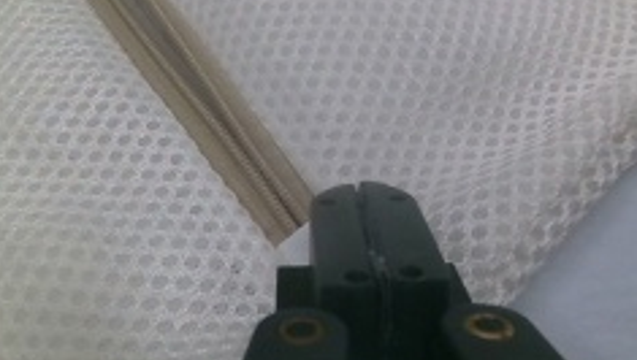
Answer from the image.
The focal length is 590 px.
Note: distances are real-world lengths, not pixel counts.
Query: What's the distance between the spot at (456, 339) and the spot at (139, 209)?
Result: approximately 0.056 meters
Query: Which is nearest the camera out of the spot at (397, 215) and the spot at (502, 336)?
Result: the spot at (502, 336)
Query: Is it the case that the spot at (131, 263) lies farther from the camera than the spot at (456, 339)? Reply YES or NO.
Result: YES
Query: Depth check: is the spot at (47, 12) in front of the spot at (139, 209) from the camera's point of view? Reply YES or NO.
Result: NO
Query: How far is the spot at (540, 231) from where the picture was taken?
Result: approximately 0.096 meters
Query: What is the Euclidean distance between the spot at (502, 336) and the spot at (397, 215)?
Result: approximately 0.028 meters
